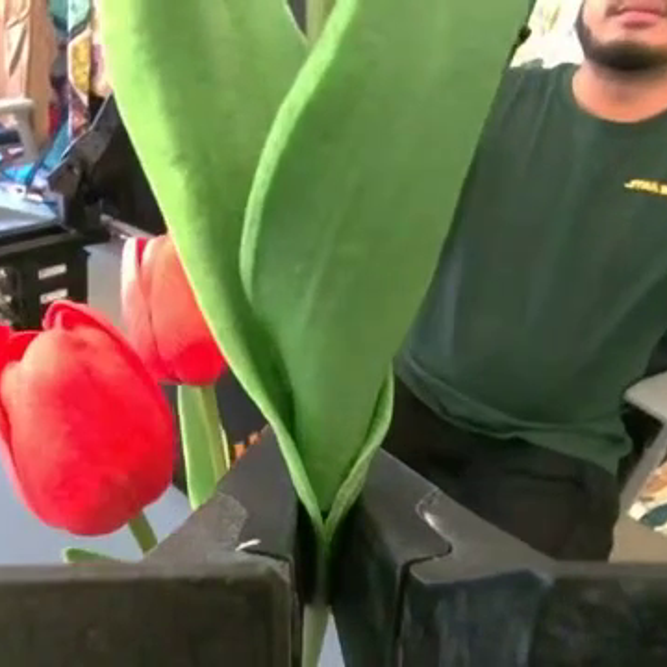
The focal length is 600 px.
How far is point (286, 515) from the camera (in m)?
0.068
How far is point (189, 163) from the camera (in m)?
0.072
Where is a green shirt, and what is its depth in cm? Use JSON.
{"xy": [590, 256], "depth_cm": 78.9}
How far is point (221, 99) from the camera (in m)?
0.071
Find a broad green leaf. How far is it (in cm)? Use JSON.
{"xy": [371, 139], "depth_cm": 6.7}
